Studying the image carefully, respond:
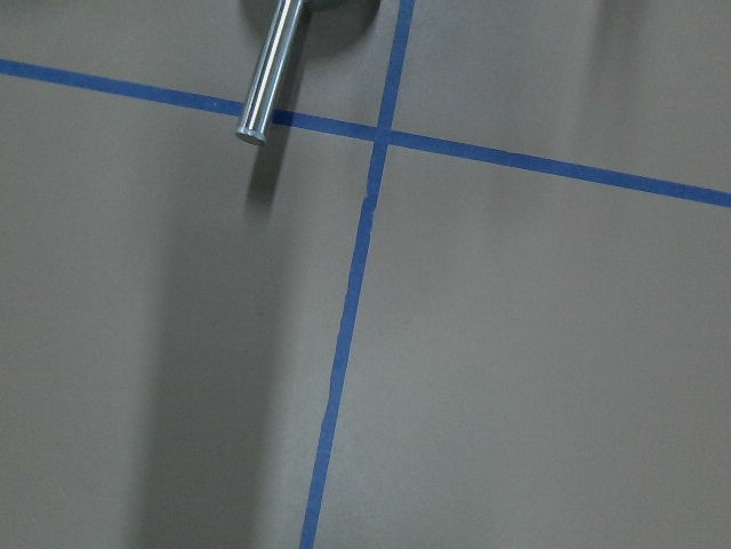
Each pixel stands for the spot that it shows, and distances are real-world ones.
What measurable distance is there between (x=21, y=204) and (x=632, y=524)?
0.492 metres

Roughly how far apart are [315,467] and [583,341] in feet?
0.691

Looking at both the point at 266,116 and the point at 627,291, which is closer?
the point at 266,116

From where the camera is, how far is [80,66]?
1.200ft

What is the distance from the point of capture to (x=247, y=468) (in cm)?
37.8

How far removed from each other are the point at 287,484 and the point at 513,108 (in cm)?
31.1

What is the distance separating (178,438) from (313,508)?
10.9 cm

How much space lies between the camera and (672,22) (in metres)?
0.369

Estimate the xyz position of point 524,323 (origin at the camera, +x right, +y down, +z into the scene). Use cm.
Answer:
(11.2, 3.6, 37.5)

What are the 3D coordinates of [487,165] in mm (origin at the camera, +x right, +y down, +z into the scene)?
(84, -75, 371)

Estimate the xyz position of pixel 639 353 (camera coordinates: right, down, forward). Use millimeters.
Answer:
(194, 58, 377)

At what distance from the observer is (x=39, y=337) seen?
14.67 inches

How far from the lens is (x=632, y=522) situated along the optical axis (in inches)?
15.01

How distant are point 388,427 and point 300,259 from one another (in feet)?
0.443

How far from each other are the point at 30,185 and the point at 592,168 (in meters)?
0.394

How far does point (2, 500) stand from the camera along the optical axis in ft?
1.235

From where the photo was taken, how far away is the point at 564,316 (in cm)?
37.5

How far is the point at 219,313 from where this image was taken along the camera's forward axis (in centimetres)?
37.3

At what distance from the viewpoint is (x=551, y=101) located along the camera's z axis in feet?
1.213

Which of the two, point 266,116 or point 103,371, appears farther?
point 103,371

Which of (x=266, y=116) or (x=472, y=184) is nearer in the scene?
(x=266, y=116)
